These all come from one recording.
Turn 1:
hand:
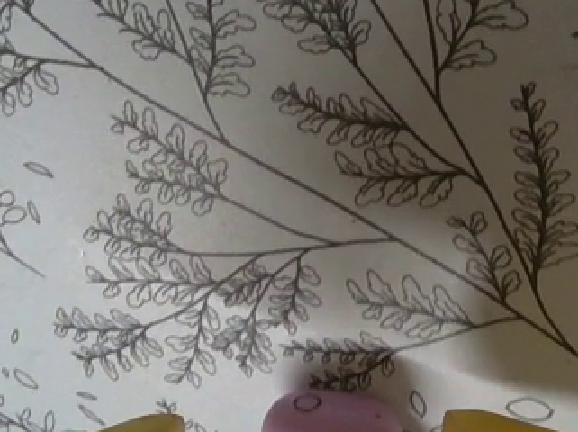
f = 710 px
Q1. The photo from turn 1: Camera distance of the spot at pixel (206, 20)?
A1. 9.1 cm.

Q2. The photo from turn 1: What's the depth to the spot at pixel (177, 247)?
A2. 10.9 cm.

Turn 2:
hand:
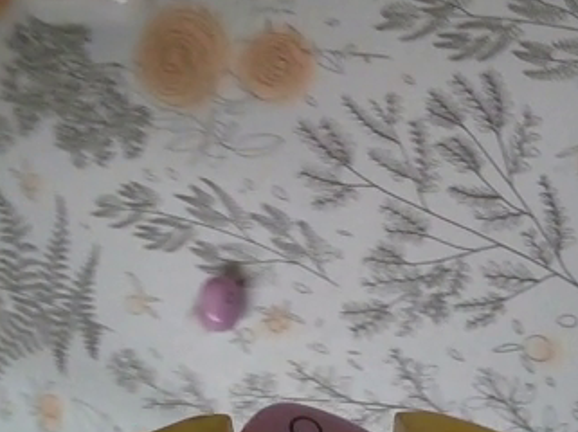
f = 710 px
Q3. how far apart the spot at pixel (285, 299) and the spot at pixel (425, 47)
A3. 10.7 cm.

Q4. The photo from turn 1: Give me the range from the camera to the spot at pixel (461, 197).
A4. 9.2 cm.

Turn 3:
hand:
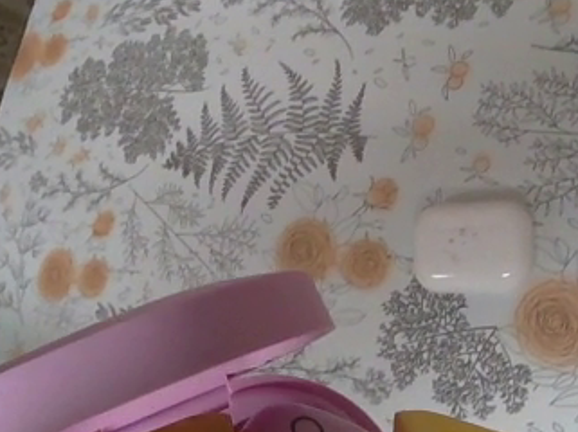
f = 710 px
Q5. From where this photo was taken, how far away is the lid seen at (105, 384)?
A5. 7.0 cm.

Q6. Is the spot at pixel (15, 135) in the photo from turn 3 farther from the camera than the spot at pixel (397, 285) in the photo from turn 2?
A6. Yes.

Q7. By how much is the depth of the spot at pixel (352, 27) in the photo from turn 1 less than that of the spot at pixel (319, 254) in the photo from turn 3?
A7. 32.0 cm.

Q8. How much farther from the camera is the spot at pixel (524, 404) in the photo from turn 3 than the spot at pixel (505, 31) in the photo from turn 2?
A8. 9.2 cm.

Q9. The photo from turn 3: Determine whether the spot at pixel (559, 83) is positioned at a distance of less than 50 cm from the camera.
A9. Yes.

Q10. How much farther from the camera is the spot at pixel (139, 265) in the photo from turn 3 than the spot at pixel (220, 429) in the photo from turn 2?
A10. 39.7 cm.

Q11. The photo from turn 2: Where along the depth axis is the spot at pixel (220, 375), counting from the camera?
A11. 28.6 cm.

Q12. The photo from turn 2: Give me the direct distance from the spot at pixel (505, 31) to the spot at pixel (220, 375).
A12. 16.9 cm.

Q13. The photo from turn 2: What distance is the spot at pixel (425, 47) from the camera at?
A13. 24.4 cm.

